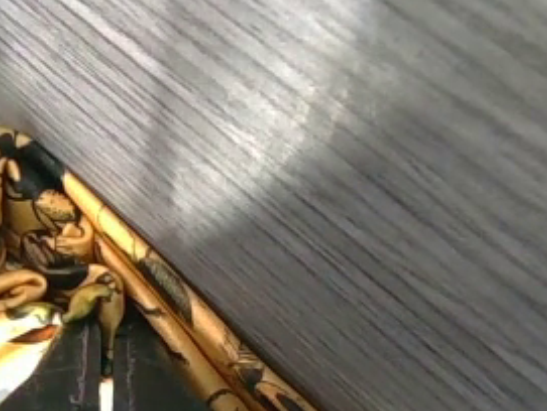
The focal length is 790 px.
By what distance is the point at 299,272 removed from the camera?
0.100m

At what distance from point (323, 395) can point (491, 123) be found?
0.201ft

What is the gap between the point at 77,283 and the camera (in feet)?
0.427

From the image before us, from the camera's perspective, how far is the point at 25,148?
0.442 ft

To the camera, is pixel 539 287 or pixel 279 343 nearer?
pixel 539 287

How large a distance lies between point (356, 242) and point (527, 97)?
0.030 metres

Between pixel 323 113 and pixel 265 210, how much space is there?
2.1 centimetres

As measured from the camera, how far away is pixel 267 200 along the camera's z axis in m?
0.095

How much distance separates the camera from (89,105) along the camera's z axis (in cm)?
11.4

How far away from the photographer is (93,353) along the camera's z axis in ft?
0.378

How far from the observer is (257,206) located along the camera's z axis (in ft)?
0.320

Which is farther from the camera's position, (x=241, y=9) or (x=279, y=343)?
(x=279, y=343)

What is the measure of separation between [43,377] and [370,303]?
44 millimetres

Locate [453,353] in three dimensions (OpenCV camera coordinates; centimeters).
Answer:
(1.9, 1.6, 8.8)

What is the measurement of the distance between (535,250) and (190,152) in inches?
1.79

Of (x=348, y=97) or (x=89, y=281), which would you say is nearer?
(x=348, y=97)

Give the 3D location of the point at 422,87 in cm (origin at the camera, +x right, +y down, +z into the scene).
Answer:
(1.2, -1.0, 6.8)

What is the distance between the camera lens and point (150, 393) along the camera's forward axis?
0.097 metres

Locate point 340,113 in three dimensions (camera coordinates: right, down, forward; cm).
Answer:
(0.6, -0.9, 7.7)

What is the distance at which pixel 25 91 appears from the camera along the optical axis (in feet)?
0.415
